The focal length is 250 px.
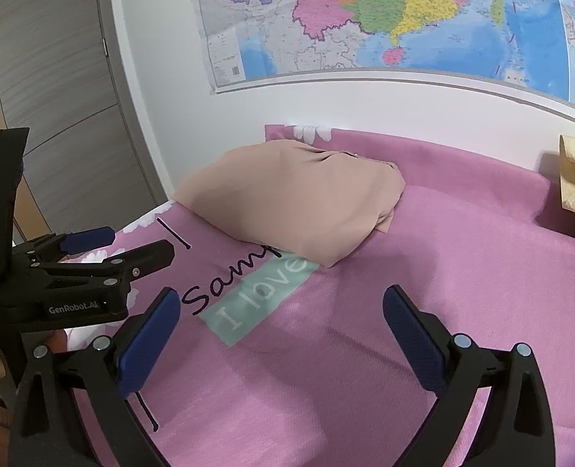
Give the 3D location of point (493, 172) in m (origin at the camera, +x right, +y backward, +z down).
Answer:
(0.287, -0.260, -0.079)

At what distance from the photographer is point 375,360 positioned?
0.152m

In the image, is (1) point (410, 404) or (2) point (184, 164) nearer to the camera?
(1) point (410, 404)

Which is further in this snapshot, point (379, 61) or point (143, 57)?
point (143, 57)

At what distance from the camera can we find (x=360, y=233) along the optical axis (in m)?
0.213

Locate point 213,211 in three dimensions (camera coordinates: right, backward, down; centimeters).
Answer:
(-9.3, -31.2, -2.8)

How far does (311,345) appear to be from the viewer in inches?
6.77

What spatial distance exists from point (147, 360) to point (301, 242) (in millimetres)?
177

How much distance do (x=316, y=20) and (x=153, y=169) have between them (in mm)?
1211

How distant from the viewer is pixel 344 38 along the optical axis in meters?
0.314

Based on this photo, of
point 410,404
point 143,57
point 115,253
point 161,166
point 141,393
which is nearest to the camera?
point 410,404

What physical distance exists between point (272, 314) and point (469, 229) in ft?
0.729

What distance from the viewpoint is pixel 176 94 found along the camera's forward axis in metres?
0.767

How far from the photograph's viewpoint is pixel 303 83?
42.2cm

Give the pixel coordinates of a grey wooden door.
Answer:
(60, 97)

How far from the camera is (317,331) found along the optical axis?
0.181 m

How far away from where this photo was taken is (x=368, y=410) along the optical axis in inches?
4.86

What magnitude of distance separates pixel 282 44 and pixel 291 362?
51.1 centimetres
